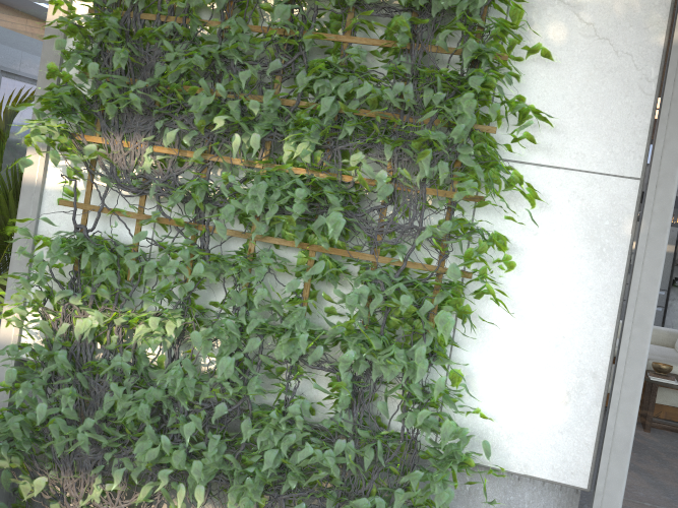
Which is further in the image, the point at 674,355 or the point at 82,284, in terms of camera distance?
the point at 82,284

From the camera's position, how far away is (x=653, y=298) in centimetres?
265

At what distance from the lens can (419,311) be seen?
8.75 ft

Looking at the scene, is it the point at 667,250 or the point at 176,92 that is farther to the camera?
the point at 176,92

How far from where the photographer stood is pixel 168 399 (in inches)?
115

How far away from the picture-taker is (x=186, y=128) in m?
2.88

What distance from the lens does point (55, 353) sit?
292cm

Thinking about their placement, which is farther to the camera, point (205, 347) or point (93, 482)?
point (93, 482)

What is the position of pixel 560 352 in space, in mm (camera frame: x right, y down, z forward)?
(668, 295, 2738)

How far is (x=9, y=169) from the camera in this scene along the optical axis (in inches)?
127

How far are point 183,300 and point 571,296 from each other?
1.20 m

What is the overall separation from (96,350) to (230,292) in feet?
2.09

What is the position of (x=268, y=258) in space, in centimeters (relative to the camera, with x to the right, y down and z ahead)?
(-22, 1, 277)

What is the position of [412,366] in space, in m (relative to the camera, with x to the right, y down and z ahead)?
(0.22, 0.33, 2.68)

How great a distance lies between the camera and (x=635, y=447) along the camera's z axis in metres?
2.71

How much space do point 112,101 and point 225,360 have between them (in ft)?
3.07

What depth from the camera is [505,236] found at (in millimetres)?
2623

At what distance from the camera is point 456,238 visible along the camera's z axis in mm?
2659

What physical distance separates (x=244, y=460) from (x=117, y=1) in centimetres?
154

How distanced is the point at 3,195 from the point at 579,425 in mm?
2130

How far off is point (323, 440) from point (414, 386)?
13.7 inches
